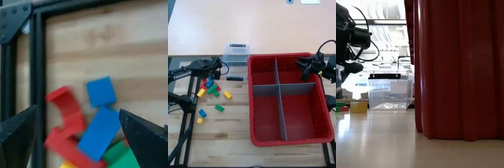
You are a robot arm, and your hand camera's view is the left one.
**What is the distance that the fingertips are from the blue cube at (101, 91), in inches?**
~3.4 in

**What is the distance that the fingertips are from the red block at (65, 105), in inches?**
~3.9 in

